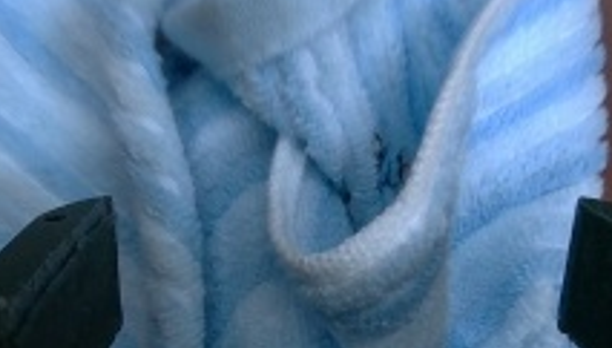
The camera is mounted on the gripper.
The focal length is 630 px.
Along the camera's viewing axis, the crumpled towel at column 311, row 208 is 16 centimeters out.
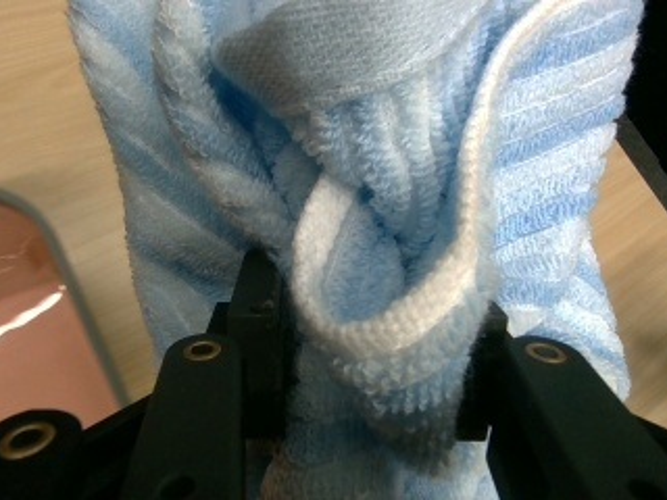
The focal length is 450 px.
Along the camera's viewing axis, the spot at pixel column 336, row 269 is 8 centimeters out.
